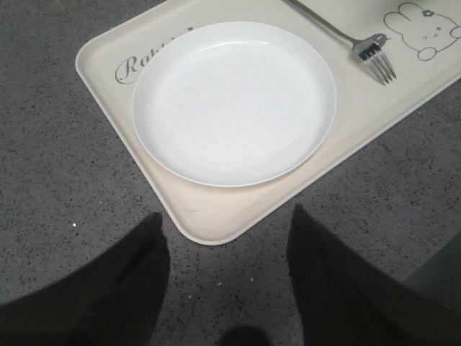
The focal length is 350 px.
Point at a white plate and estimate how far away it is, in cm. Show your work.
Pixel: (234, 101)
Edges: (133, 104), (336, 104)
Apparent span = 336 − 133 = 203 px
Actual span ≈ 18.4 cm
Distance = focal length × actual span / apparent span = 350 × 18.4 / 203 = 31.7 cm
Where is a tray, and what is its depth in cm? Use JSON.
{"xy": [212, 215], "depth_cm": 28.7}
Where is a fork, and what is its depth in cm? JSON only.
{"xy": [367, 48], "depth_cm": 34.1}
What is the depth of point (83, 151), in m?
0.33
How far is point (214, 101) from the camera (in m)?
0.34
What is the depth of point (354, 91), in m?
0.34
